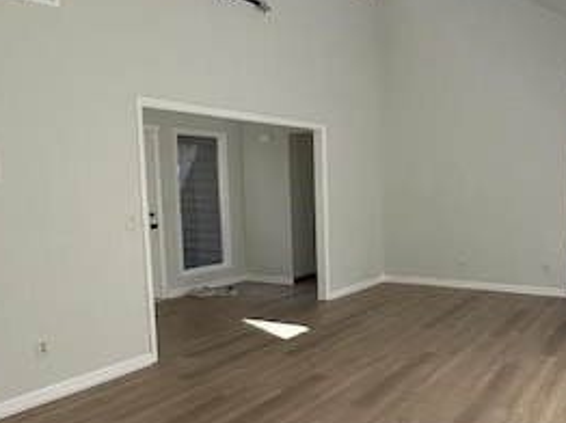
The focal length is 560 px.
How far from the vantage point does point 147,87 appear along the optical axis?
179 inches

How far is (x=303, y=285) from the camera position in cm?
733

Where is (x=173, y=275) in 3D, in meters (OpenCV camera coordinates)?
(-1.18, 0.78, 7.11)

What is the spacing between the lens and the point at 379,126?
24.1ft

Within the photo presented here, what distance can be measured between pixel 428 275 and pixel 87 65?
15.3 ft

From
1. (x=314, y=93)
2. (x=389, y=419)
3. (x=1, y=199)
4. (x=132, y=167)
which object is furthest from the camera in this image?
(x=314, y=93)

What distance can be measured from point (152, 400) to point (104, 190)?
147 cm

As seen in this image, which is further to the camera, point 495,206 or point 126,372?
point 495,206

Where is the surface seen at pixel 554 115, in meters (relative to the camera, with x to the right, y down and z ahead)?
(3.17, -1.14, 6.09)

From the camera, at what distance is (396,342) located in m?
4.71

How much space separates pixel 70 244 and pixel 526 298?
183 inches

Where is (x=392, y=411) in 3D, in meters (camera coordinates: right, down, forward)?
(0.68, 1.22, 3.29)

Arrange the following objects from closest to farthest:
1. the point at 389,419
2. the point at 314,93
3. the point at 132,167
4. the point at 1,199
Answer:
the point at 389,419, the point at 1,199, the point at 132,167, the point at 314,93

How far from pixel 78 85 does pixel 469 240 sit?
461cm

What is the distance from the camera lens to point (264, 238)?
305 inches

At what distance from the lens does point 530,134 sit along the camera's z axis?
6266mm

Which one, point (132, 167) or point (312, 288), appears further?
point (312, 288)

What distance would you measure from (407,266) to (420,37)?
2.95m

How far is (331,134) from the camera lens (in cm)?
652

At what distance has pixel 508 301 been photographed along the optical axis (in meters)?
5.99

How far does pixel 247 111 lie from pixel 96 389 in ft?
8.65

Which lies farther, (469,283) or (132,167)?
(469,283)

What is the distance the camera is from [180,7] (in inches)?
188
